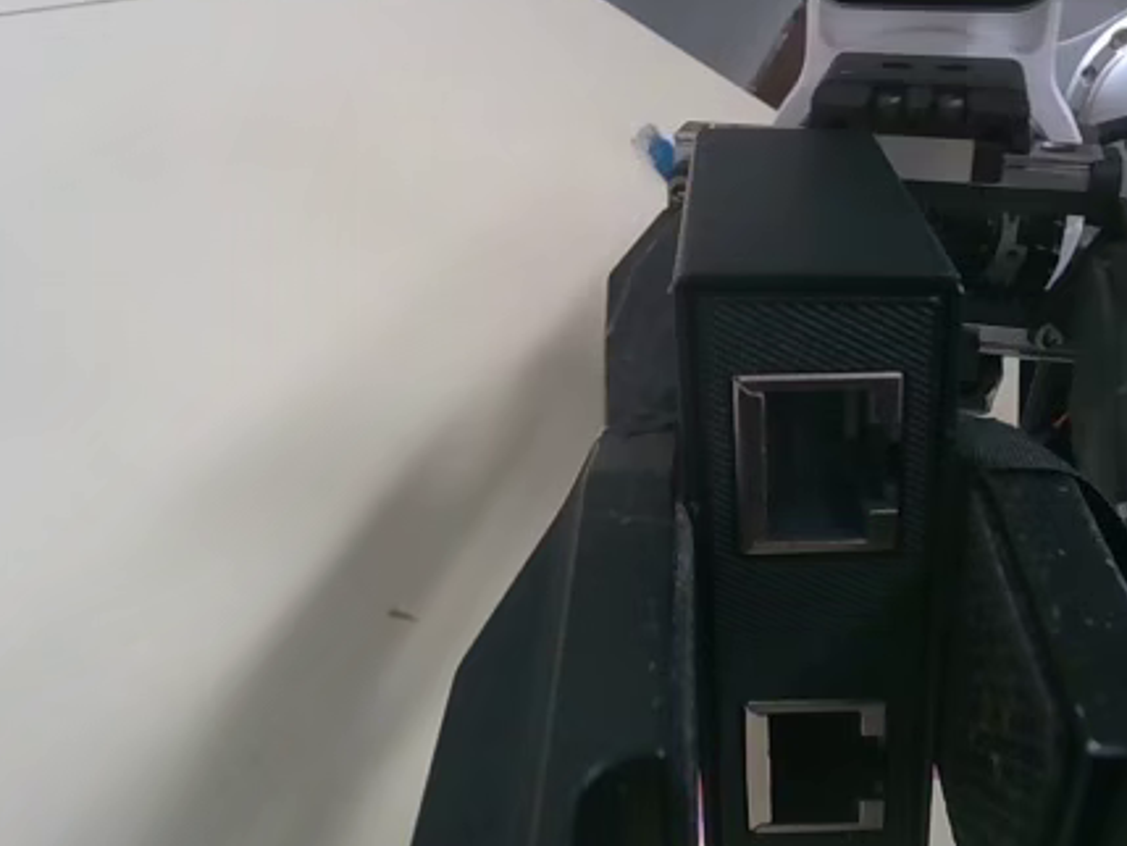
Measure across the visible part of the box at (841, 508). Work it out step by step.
Actual span ≈ 2.0 cm
Opposite edges: (689, 508), (944, 508)
Span in the image = 944 - 689 = 255 px
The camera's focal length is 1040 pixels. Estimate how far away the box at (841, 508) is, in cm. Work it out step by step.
Distance from the camera = focal length × actual span / span in the image = 1040 × 2.0 / 255 = 8.2 cm
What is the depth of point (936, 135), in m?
0.165
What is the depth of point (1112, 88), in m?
0.266
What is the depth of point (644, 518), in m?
0.075
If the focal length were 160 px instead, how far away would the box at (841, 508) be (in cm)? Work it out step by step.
Distance from the camera = focal length × actual span / span in the image = 160 × 2.0 / 255 = 1.3 cm
